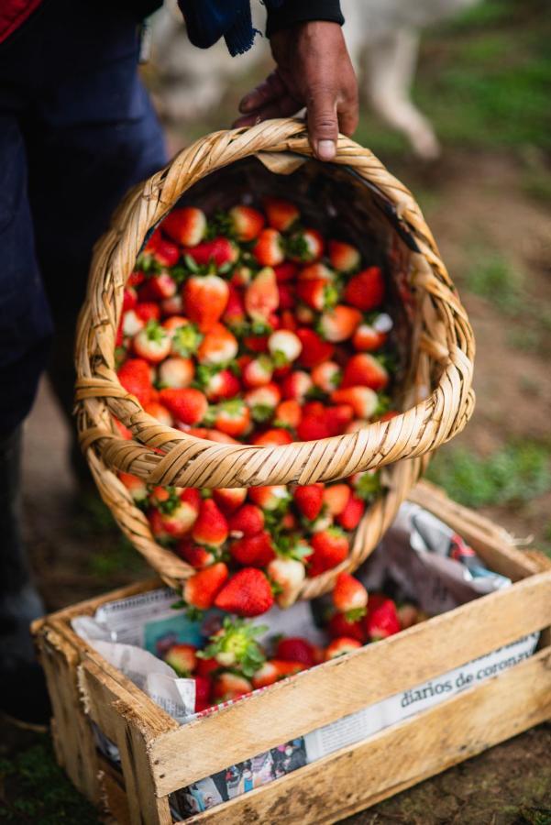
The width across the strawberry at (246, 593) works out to 4 centimeters.
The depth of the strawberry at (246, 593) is 107 centimeters.
